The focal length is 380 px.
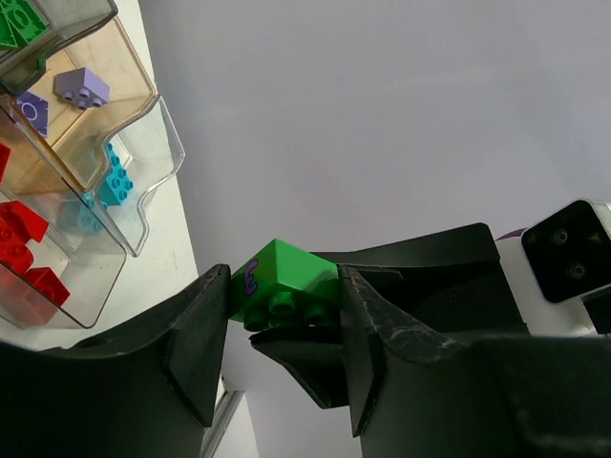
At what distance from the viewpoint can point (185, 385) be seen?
88mm

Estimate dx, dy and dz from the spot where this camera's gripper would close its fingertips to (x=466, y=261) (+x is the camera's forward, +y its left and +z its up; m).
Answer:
(0.030, -0.086, 0.003)

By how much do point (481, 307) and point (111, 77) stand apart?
39.5cm

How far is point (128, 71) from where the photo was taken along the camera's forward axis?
37.4 centimetres

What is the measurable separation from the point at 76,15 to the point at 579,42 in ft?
1.88

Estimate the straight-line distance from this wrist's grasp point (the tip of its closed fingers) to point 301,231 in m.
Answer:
0.45

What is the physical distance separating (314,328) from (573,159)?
0.54 metres

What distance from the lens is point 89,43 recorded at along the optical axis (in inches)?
13.93

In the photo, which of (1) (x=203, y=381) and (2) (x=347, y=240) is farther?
(2) (x=347, y=240)

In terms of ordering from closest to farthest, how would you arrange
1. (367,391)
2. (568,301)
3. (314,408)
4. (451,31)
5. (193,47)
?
1. (367,391)
2. (568,301)
3. (451,31)
4. (193,47)
5. (314,408)

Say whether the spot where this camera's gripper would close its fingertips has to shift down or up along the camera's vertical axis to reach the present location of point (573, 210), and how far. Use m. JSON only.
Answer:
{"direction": "up", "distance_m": 0.027}

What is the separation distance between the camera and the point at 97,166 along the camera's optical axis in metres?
0.31

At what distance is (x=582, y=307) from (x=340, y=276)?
0.402 ft

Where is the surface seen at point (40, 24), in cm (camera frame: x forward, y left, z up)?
(31.4, 21.8, 17.6)

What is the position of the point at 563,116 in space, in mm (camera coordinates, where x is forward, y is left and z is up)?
(493, -353, 154)

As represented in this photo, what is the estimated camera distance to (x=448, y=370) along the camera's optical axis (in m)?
0.04

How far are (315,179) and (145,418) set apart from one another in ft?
1.72

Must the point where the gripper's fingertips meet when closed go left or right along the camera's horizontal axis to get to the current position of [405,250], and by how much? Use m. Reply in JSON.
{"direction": "right", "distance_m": 0.057}

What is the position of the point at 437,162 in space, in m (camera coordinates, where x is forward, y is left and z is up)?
(0.539, -0.201, 0.101)

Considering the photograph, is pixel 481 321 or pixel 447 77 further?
pixel 447 77

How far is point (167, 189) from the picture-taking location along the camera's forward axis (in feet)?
1.71

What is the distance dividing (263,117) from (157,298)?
0.30m

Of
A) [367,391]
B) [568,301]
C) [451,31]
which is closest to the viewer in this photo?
[367,391]

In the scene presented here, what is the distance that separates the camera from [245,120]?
567 millimetres

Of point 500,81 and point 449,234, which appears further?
point 500,81

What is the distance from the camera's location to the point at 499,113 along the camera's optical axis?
19.94 inches

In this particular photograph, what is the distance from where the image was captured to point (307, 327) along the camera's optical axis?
0.455 feet
